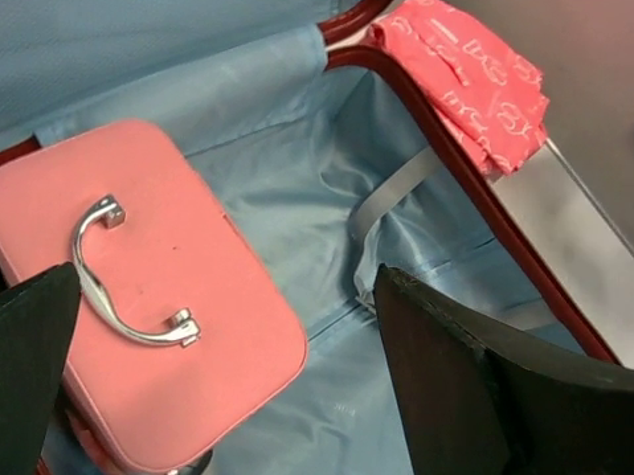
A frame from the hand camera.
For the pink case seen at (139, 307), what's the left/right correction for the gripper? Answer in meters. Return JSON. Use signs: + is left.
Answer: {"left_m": 0.05}
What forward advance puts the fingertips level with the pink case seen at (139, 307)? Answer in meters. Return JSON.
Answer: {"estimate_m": 0.06}
